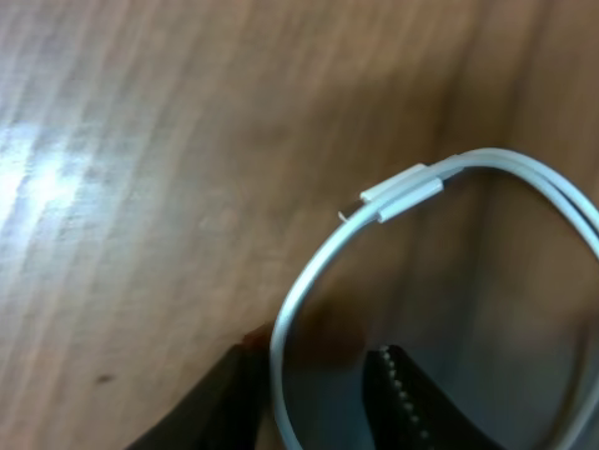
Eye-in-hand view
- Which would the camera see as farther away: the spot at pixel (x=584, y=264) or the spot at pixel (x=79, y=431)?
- The spot at pixel (x=584, y=264)
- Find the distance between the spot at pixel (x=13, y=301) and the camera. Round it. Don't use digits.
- Nine centimetres
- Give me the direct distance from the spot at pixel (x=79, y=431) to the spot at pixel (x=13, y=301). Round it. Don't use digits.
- Three centimetres
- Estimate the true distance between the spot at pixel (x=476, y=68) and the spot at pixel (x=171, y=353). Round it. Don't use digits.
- Ten centimetres
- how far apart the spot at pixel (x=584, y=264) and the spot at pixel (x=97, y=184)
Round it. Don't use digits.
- Thirteen centimetres
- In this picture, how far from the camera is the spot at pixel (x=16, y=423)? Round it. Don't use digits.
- Nine centimetres
